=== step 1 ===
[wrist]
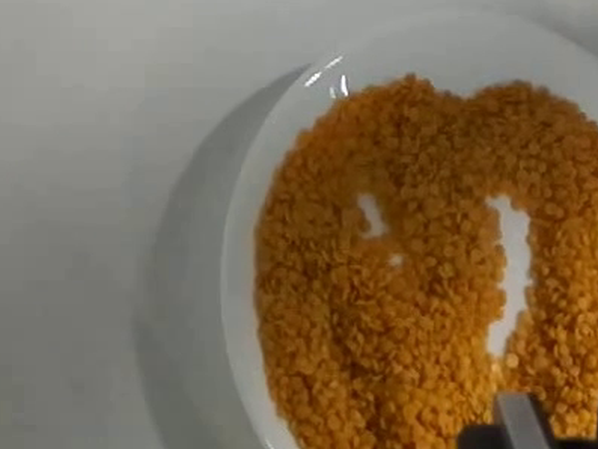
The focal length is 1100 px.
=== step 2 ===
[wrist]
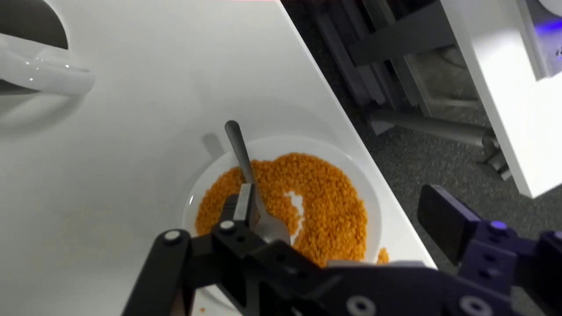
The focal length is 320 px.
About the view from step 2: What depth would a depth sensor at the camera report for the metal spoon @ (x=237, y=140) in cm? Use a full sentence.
The metal spoon @ (x=237, y=140) has a depth from the camera of 27.3 cm.
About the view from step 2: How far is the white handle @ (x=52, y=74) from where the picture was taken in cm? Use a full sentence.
The white handle @ (x=52, y=74) has a depth from the camera of 20.1 cm.
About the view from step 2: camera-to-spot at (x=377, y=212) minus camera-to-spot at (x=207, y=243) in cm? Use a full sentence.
The camera's distance to the spot at (x=377, y=212) is greater than its distance to the spot at (x=207, y=243) by 19.4 cm.
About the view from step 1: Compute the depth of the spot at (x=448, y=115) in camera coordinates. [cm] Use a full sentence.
The spot at (x=448, y=115) has a depth from the camera of 34.9 cm.
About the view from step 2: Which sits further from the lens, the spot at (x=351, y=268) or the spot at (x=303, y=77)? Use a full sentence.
Of the pair the spot at (x=303, y=77) and the spot at (x=351, y=268), the one farther out is the spot at (x=303, y=77).
